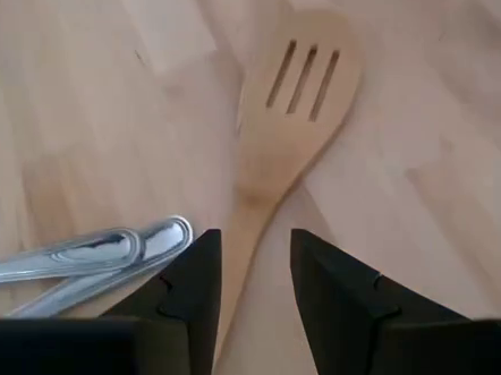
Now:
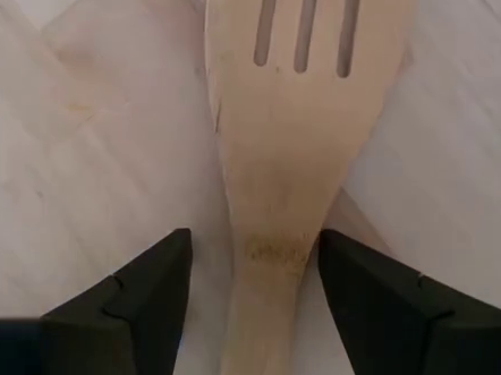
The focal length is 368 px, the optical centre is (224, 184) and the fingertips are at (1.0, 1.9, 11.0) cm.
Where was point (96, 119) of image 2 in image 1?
[175, 122]
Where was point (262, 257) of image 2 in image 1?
[249, 201]
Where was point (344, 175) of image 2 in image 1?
[301, 169]
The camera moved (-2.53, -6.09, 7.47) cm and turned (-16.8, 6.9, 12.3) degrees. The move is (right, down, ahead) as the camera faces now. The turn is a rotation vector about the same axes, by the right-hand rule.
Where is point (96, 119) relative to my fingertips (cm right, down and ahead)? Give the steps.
In image 1: (175, 122)
Lens distortion: small
Without the rotation = (175, 122) rotated by (16.8, -6.9, -12.3) degrees = (96, 18)
Parallax in y = 18 - 119 = -101 px
Pixels from centre = 18 - 184 = -166 px
Depth = (focal length * move down - pixels from centre * move ahead) / parallax = (368 * (-6.09) - (-166) * 7.47) / (-101) = (-2241.12 - (-1240.02)) / (-101) = -1001.1 / (-101) = 9.9 cm
Right of the camera = (x - centre x) * depth / focal length = (96 - 224) * 9.9 / 368 = -3.4 cm
Down from the camera = (y - centre y) * depth / focal length = (119 - 184) * 9.9 / 368 = -1.7 cm
Offset = (right, down, depth) - fingertips = (-3.4, -1.7, 9.9) - (1.0, 1.9, 11.0) = (-4.4, -3.6, -1.1) cm
Between the fingers? no
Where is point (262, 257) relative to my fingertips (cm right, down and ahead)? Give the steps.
In image 1: (249, 201)
Lens distortion: small
Without the rotation = (249, 201) rotated by (16.8, -6.9, -12.3) degrees = (196, 91)
Parallax in y = 91 - 257 = -166 px
Pixels from centre = 91 - 184 = -93 px
Depth = (focal length * move down - pixels from centre * move ahead) / parallax = (368 * (-6.09) - (-93) * 7.47) / (-166) = (-2241.12 - (-694.71)) / (-166) = -1546.41 / (-166) = 9.3 cm
Right of the camera = (x - centre x) * depth / focal length = (262 - 224) * 9.3 / 368 = 1.0 cm
Down from the camera = (y - centre y) * depth / focal length = (257 - 184) * 9.3 / 368 = 1.8 cm
Offset = (right, down, depth) - fingertips = (1.0, 1.8, 9.3) - (1.0, 1.9, 11.0) = (0.0, -0.1, -1.7) cm
Between the fingers? yes
